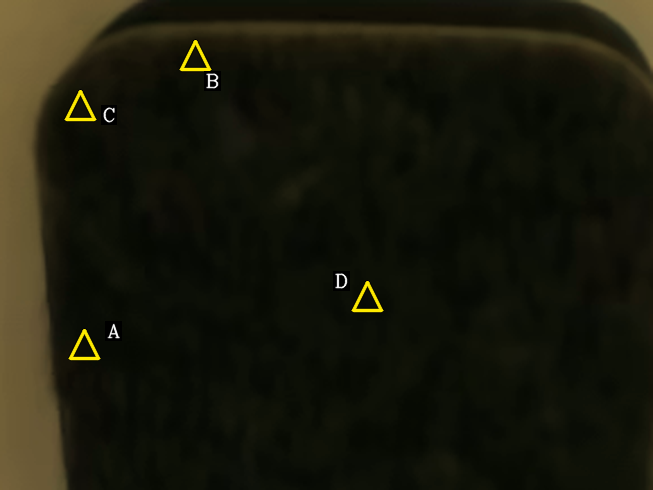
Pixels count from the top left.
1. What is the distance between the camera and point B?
I'd say 9.8 centimetres.
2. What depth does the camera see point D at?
The camera is 10.2 centimetres from point D.
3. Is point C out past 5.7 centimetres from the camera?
yes
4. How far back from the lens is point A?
The camera is 10.7 centimetres from point A.
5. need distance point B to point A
I get 2.4 centimetres.
